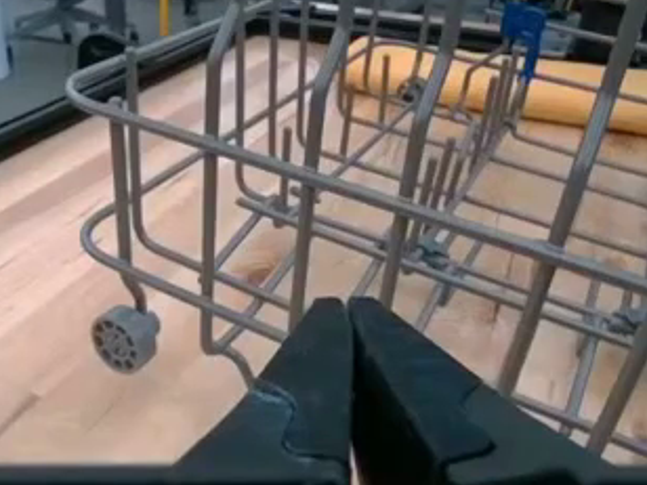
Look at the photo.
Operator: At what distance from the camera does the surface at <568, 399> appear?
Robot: Looks like 11.3 inches.
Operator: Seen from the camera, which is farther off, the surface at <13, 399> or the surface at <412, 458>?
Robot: The surface at <13, 399>.
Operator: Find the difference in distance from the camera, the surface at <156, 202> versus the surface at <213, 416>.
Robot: 5.7 inches more distance.
